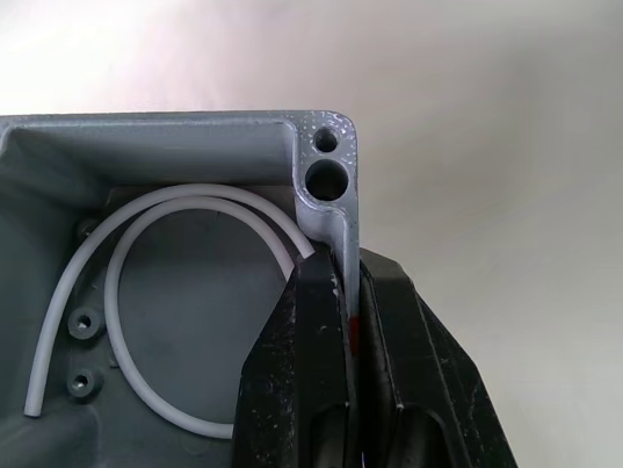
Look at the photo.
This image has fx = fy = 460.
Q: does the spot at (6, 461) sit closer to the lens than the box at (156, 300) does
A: Yes.
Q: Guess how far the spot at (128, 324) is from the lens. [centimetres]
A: ~10.5 cm.
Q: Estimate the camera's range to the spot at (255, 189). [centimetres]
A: ~11.2 cm.
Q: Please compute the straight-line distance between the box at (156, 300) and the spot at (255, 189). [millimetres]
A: ~35 mm.
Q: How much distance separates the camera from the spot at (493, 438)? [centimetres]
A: ~5.8 cm.
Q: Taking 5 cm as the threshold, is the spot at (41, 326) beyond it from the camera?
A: Yes.
